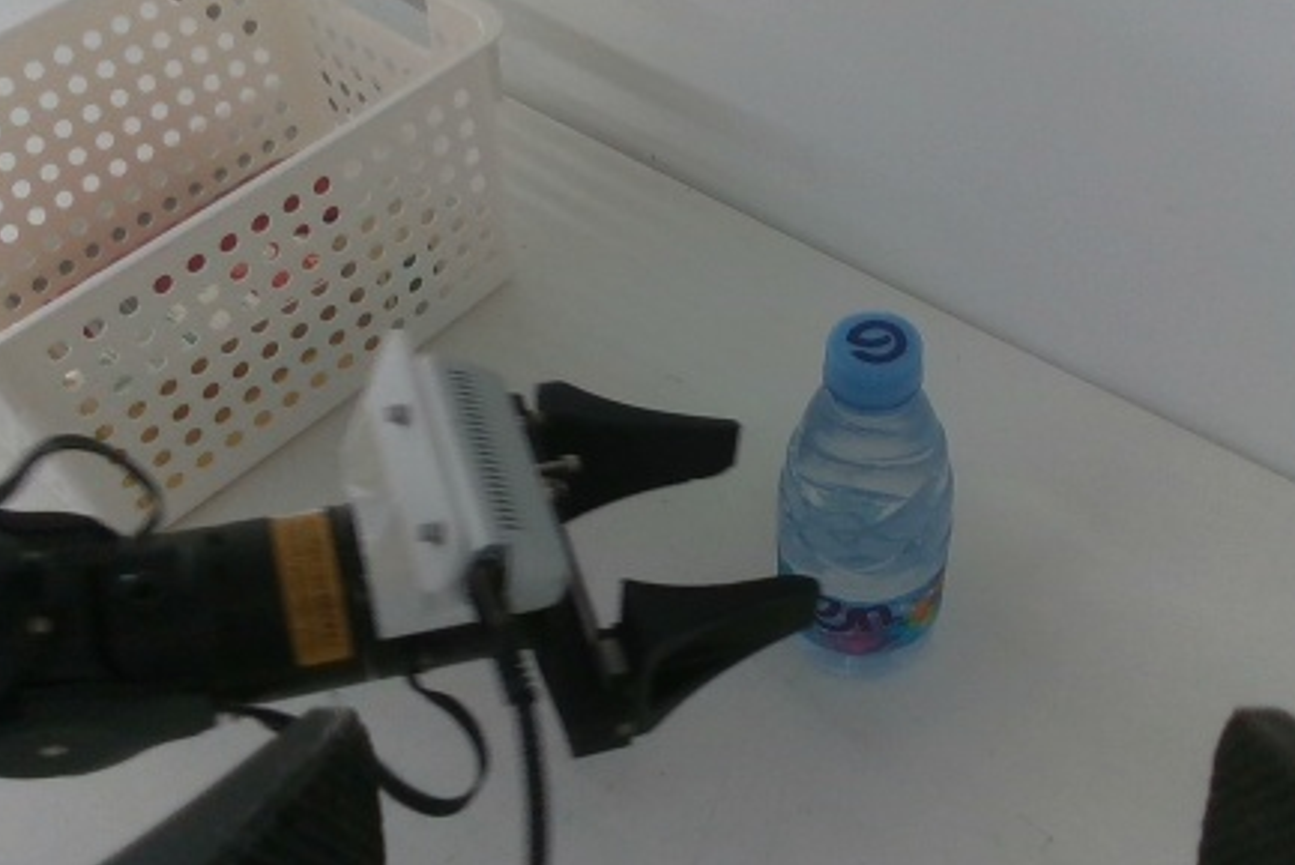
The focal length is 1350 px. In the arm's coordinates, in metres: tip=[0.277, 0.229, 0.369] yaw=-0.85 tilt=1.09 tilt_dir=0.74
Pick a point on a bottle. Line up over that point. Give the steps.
Bottle: at (868, 498)
Where the gripper would land: below the image
Gap right in the image: about 0.036 m
Gap up in the image: about 0.240 m
Image right, in the arm's axes = (cos(yaw), sin(yaw)) = (cos(-0.85), sin(-0.85)) = (0.660, -0.751)
Image up, in the arm's axes = (-sin(yaw), cos(yaw)) = (0.751, 0.660)
Move = gap right * image right + gap up * image up = 0.036 * (0.660, -0.751) + 0.240 * (0.751, 0.660) = (0.204, 0.131) m
Goal = tip + move = (0.277, 0.229) + (0.204, 0.131) = (0.481, 0.360) m
Length of the move = sqrt(0.204^2 + 0.131^2) = 0.242 m
Already lined up (within 0.02 m)? 0.242 >= 0.02, so no
